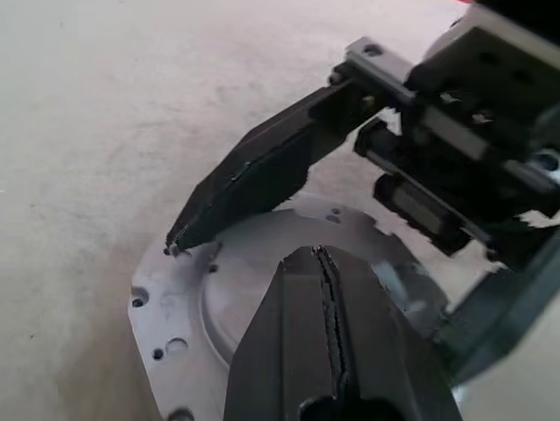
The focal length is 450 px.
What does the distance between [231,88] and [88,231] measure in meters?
0.123

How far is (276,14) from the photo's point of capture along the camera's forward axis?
1.115ft

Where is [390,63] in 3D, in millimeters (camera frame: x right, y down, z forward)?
(33, -44, 133)

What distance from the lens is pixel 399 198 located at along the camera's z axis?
0.149m

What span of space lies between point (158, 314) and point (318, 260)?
0.048 metres

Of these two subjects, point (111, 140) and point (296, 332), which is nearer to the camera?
point (296, 332)

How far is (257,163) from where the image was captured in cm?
12.6

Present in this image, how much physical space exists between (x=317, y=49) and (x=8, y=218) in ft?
0.744

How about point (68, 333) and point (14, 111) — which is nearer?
point (68, 333)

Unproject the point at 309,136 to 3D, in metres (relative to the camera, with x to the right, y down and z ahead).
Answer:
(0.009, -0.022, 0.135)

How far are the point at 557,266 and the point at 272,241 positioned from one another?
0.244ft

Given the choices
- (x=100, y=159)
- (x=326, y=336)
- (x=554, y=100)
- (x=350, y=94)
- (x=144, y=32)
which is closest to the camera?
(x=326, y=336)

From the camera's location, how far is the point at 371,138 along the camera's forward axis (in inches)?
5.99

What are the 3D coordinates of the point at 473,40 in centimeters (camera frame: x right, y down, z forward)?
(5.2, -4.6, 12.0)

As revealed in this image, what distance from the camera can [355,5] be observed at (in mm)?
397

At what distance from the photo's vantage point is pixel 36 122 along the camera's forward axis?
0.627 ft

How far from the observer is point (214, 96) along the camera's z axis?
9.23 inches

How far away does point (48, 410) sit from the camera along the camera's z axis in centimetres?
11.0

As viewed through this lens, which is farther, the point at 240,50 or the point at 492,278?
the point at 240,50

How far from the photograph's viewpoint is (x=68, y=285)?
0.137 metres

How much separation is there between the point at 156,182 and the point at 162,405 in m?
0.102

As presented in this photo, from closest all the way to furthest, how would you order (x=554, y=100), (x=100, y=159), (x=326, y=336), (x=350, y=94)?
1. (x=326, y=336)
2. (x=554, y=100)
3. (x=350, y=94)
4. (x=100, y=159)

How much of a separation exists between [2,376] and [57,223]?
0.057 meters
